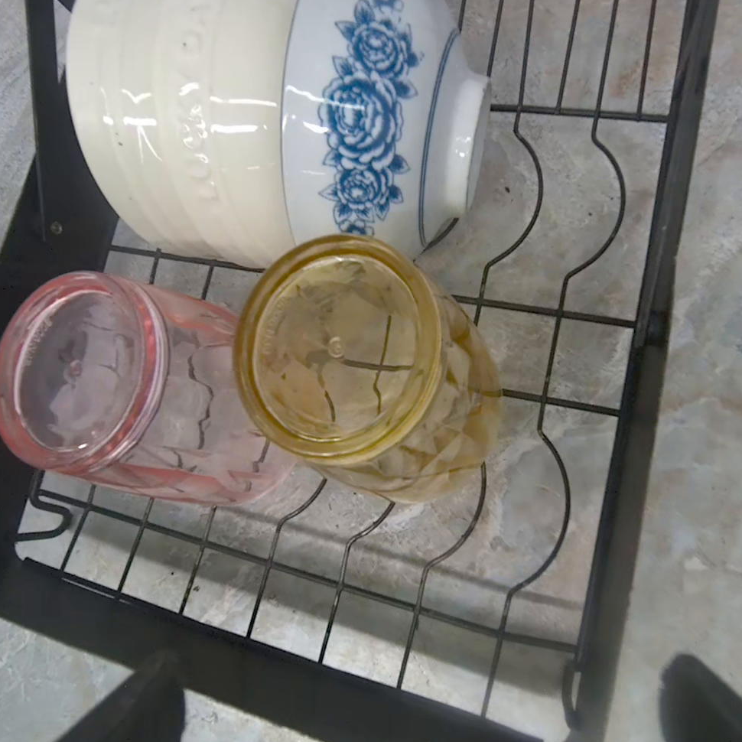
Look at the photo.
fingertips to the white bowl at (382, 88) along approach axis	12 centimetres
claw tip to the dish rack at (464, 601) distance	15 centimetres
the pink tumbler lateral offset from jaws	left: 9 centimetres
Image-frame vertical shift to point the jaws at the white bowl at (382, 88)	up
hand lateral shift for the white bowl at (382, 88)	left: 1 centimetre
in-hand camera vertical offset from the gripper axis to the pink tumbler	up: 1 centimetre
forward reach from the fingertips to the pink tumbler	8 centimetres
